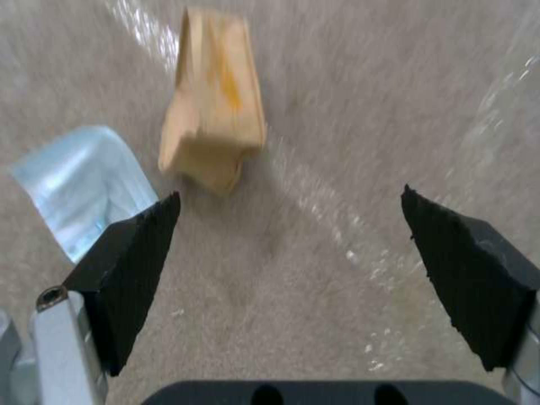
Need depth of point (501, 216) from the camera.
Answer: around 352 millimeters
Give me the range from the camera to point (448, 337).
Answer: around 305 millimeters
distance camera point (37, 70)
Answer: around 375 millimeters
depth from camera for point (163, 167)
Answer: around 299 millimeters
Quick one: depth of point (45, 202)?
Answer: around 274 millimeters
